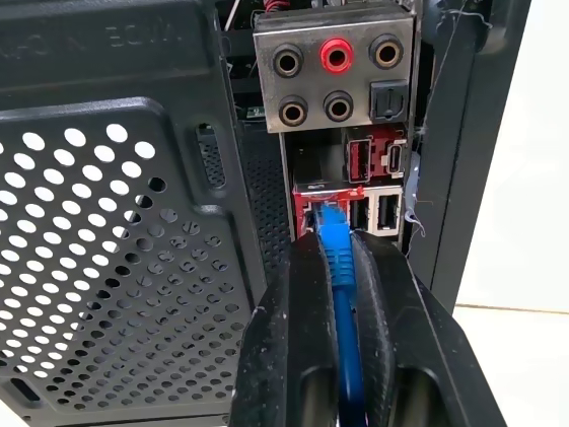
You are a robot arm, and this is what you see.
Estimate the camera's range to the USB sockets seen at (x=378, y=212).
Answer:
It's about 13.0 cm away.
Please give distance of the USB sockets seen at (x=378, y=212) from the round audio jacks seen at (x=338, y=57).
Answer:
I get 5.1 cm.
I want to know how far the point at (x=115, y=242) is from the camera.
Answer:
It's about 12.9 cm away.
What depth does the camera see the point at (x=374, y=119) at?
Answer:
Roughly 11.2 cm from the viewpoint.
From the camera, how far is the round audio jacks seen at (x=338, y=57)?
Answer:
Close to 10.3 cm.
